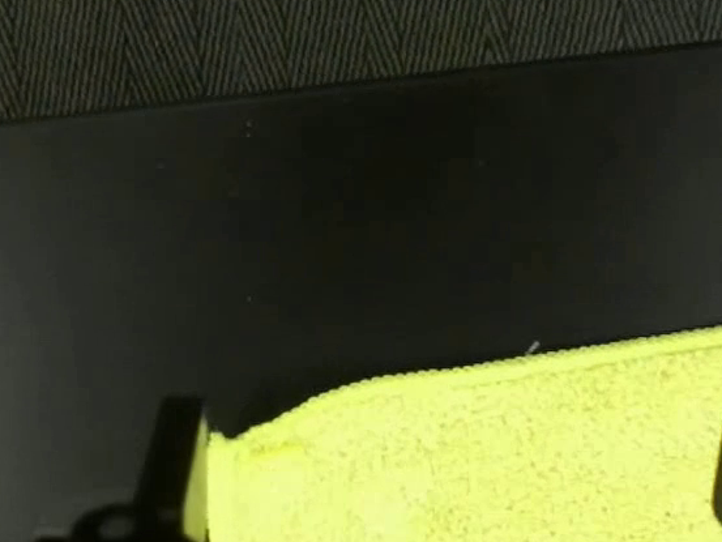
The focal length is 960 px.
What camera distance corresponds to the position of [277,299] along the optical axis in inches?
10.51

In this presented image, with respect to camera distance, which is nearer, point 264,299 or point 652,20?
point 264,299

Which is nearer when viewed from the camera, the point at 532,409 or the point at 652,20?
the point at 532,409

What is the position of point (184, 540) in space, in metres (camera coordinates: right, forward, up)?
(-0.021, 0.111, -0.032)

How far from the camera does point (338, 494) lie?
0.274 meters

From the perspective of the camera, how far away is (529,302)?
270 millimetres

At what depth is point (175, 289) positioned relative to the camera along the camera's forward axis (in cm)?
26.5

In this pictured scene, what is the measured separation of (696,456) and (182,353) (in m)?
0.148

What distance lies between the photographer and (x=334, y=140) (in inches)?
10.29

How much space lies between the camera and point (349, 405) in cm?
27.1

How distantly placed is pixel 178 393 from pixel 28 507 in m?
0.057

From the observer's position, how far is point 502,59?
0.966 metres

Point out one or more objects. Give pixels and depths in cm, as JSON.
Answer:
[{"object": "towel", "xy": [555, 503], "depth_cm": 27.7}]

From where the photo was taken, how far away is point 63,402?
0.268 metres

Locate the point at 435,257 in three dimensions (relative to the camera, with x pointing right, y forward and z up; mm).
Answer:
(20, 267, 4)

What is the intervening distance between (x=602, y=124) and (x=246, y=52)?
0.738 metres

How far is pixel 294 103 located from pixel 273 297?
0.053 meters
